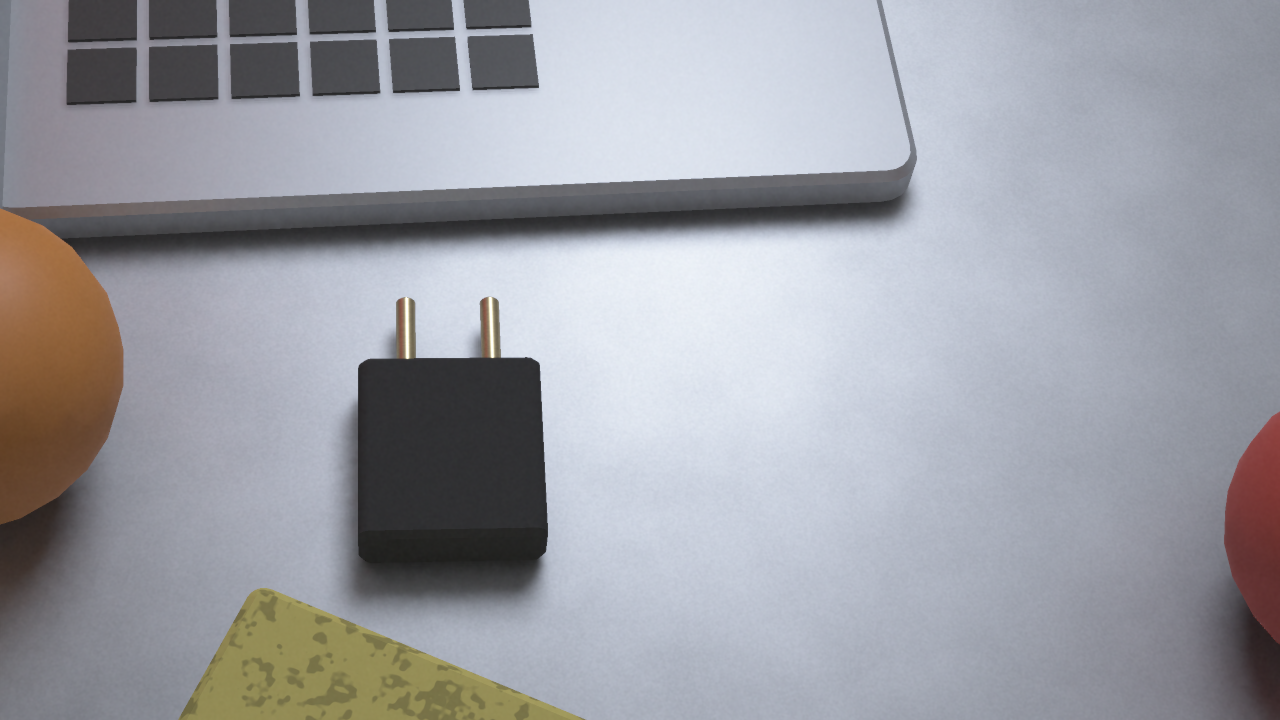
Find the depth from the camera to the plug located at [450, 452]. 462 millimetres
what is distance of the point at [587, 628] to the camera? 458 millimetres
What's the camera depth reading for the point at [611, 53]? 527 millimetres
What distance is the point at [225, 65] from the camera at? 515 millimetres
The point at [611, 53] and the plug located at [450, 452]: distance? 120 millimetres
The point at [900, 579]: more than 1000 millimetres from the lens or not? No
